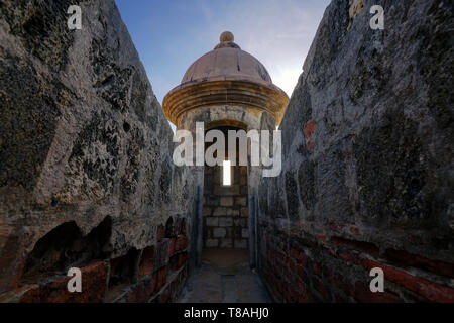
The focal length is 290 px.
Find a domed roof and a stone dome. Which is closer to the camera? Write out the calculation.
Domed roof: at (226, 64), depth ≈ 441.7 cm
Stone dome: at (225, 86), depth ≈ 401.0 cm
Comparison: 401.0 < 441.7
Answer: stone dome
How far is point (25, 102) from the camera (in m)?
1.194
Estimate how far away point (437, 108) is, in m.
1.142
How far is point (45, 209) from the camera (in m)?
1.240
